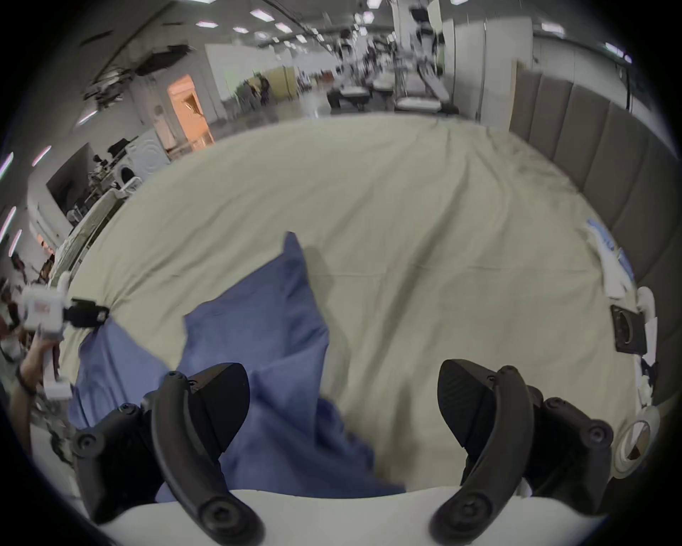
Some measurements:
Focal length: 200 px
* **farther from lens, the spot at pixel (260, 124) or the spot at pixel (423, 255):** the spot at pixel (260, 124)
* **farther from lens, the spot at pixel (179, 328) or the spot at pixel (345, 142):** the spot at pixel (345, 142)
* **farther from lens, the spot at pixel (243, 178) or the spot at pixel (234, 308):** the spot at pixel (243, 178)
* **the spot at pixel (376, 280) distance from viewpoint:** 178 mm
